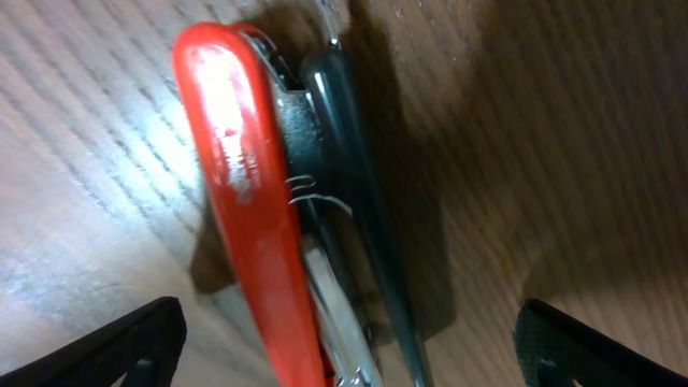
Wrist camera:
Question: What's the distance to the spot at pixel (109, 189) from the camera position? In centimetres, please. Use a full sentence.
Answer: The spot at pixel (109, 189) lies at roughly 9.2 cm from the camera.

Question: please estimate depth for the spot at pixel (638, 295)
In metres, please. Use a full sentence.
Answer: The spot at pixel (638, 295) is at a depth of 0.102 m.

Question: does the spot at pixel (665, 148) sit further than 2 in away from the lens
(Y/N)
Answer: Y

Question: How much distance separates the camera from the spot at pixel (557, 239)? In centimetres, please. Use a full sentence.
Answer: The camera is separated from the spot at pixel (557, 239) by 9.5 cm.

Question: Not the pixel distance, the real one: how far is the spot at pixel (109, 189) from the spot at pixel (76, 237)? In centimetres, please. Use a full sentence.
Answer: The 3D distance between the spot at pixel (109, 189) and the spot at pixel (76, 237) comes to 2.0 cm.

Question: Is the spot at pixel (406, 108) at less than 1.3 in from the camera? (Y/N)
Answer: N

